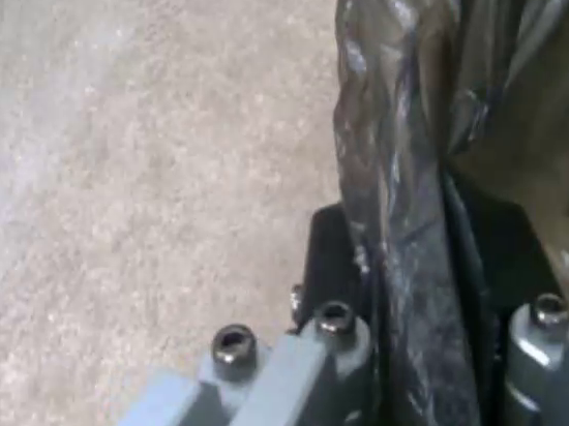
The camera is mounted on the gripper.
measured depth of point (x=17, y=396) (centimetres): 32.3
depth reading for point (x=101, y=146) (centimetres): 38.1
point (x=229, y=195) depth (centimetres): 35.7
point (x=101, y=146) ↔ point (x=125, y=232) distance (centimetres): 5.9
